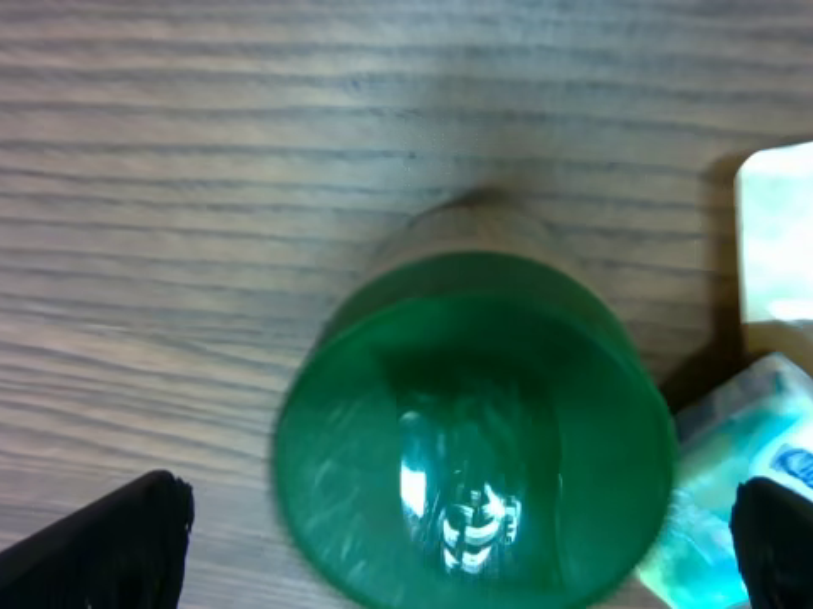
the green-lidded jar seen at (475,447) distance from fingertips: 15 millimeters.
